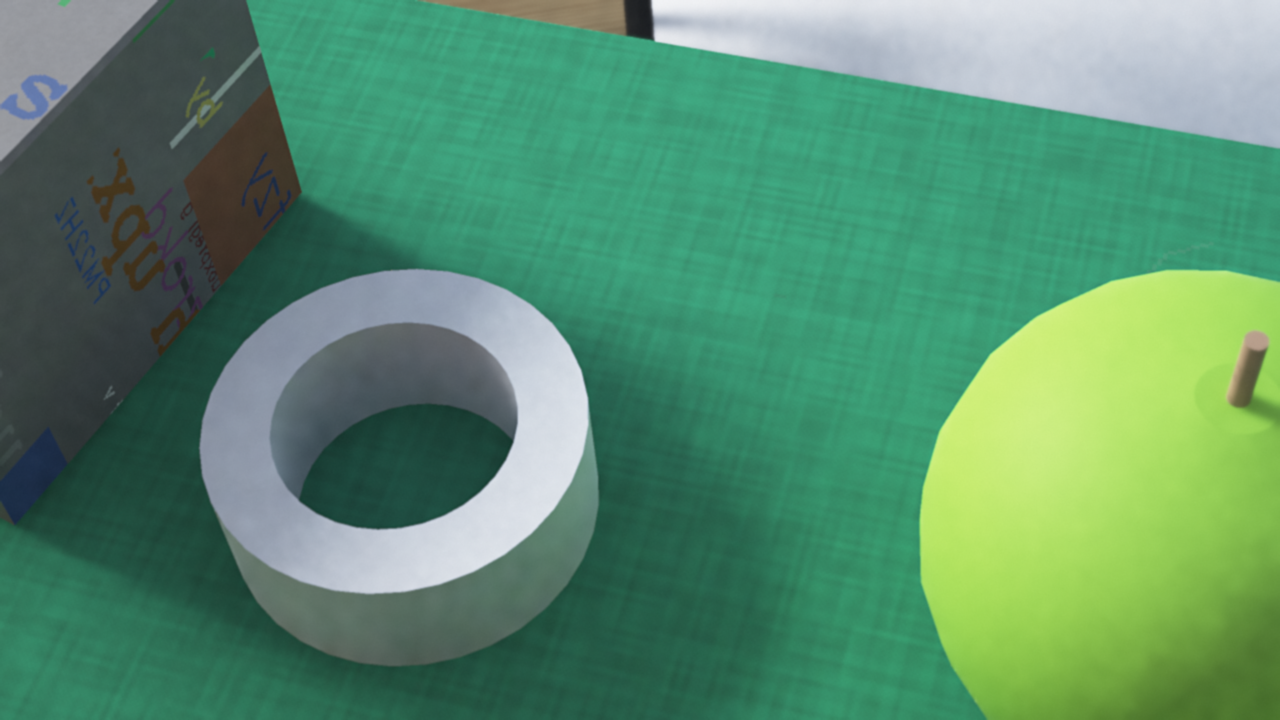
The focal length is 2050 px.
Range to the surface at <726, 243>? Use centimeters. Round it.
30

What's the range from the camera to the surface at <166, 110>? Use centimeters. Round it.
27

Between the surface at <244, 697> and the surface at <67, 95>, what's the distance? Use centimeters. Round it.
8

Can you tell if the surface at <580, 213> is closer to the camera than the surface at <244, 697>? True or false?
false

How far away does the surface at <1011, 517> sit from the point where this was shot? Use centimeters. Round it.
22

